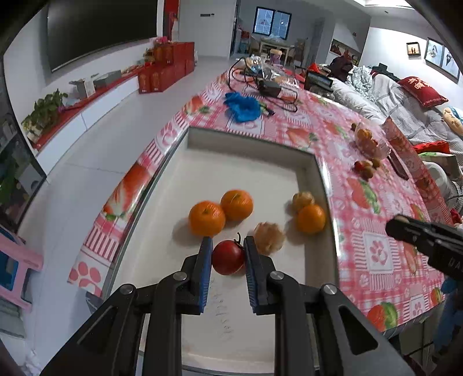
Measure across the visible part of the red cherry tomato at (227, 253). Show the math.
True size ≈ 2.2 cm
Edges: (221, 241), (237, 272)
Apparent size = √((237 − 221)² + (272 − 241)²) = 35 px
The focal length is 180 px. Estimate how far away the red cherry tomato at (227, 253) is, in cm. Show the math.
Depth = focal length × true size ÷ apparent size = 180 × 2.2 ÷ 35 = 11.3 cm
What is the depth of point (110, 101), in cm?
129.0
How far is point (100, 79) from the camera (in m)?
1.129
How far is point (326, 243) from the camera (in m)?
0.177
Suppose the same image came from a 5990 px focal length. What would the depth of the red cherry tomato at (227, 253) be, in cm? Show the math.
Depth = focal length × true size ÷ apparent size = 5990 × 2.2 ÷ 35 = 376.5 cm
